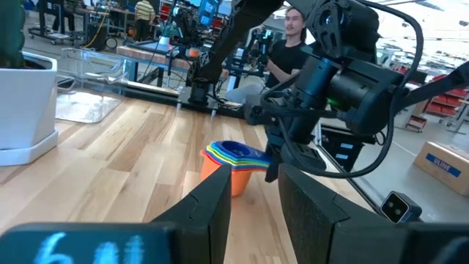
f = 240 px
**Question:** The gripper must shift which way to line up with the white pot located at (28, 90), left or right?
**Answer:** Left

**Question:** How far must I push the gripper forward so the fingertips line up with the white pot located at (28, 90)?
**Answer:** 21.3 centimeters

